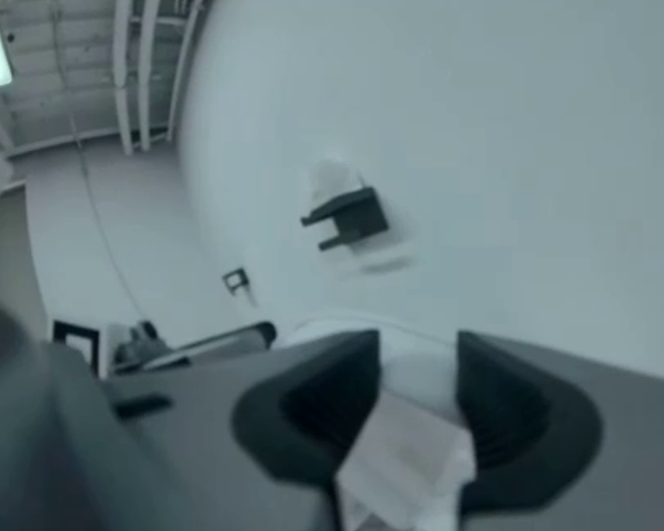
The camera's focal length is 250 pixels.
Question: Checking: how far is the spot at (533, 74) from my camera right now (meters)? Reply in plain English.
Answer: The spot at (533, 74) has a depth from the camera of 0.185 m.

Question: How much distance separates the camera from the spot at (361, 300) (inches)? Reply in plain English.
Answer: Along the camera's viewing axis, the spot at (361, 300) is 26.8 in out.

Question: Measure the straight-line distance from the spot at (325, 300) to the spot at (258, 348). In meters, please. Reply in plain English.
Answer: The direct distance between the spot at (325, 300) and the spot at (258, 348) works out to 0.648 m.

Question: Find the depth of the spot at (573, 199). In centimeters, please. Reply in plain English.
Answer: Relative to the camera, the spot at (573, 199) sits at a depth of 21.5 cm.

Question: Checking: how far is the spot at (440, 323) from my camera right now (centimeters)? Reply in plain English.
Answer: From the viewpoint of this photo, the spot at (440, 323) is 49.6 cm away.

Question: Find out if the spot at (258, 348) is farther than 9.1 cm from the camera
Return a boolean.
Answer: True

